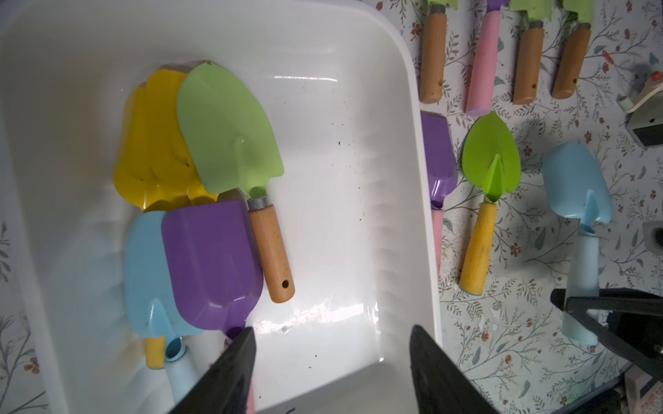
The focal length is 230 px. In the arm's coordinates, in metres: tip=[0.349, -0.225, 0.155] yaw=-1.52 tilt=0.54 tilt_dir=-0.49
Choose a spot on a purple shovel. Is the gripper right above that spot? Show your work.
Purple shovel: pixel (211, 265)
Going straight down, the gripper lands at: (292, 266)
Gap right in the picture ~ -0.062 m
Gap up in the picture ~ 0.010 m
Picture right, in the arm's axes = (cos(yaw), sin(yaw)) = (cos(-1.52), sin(-1.52)) = (0.051, -0.999)
Picture up, in the arm's axes = (-sin(yaw), cos(yaw)) = (0.999, 0.051)
Move = gap right * picture right + gap up * picture up = -0.062 * (0.051, -0.999) + 0.010 * (0.999, 0.051) = (0.007, 0.062) m
Goal = tip + move = (0.349, -0.225) + (0.007, 0.062) = (0.356, -0.163) m
Distance to move = sqrt(0.007**2 + 0.062**2) = 0.062 m
Lined up (within 0.02 m)? 0.062 >= 0.02, so no
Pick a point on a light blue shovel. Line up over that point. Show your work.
Light blue shovel: pixel (573, 183)
Going straight down, the gripper lands at: (292, 266)
Gap right in the picture ~ 0.289 m
Gap up in the picture ~ 0.071 m
Picture right, in the arm's axes = (cos(yaw), sin(yaw)) = (cos(-1.52), sin(-1.52)) = (0.051, -0.999)
Picture up, in the arm's axes = (-sin(yaw), cos(yaw)) = (0.999, 0.051)
Move = gap right * picture right + gap up * picture up = 0.289 * (0.051, -0.999) + 0.071 * (0.999, 0.051) = (0.086, -0.285) m
Goal = tip + move = (0.349, -0.225) + (0.086, -0.285) = (0.435, -0.510) m
Distance to move = sqrt(0.086**2 + (-0.285)**2) = 0.298 m
Lined up already (within 0.02 m)? 0.298 >= 0.02, so no
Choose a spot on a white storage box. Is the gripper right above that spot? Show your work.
White storage box: pixel (341, 179)
Going straight down, the gripper lands at: (292, 266)
Gap right in the picture ~ 0.051 m
Gap up in the picture ~ 0.075 m
Picture right, in the arm's axes = (cos(yaw), sin(yaw)) = (cos(-1.52), sin(-1.52)) = (0.051, -0.999)
Picture up, in the arm's axes = (-sin(yaw), cos(yaw)) = (0.999, 0.051)
Move = gap right * picture right + gap up * picture up = 0.051 * (0.051, -0.999) + 0.075 * (0.999, 0.051) = (0.078, -0.047) m
Goal = tip + move = (0.349, -0.225) + (0.078, -0.047) = (0.427, -0.272) m
Distance to move = sqrt(0.078**2 + (-0.047)**2) = 0.091 m
Lined up (within 0.02 m)? 0.091 >= 0.02, so no
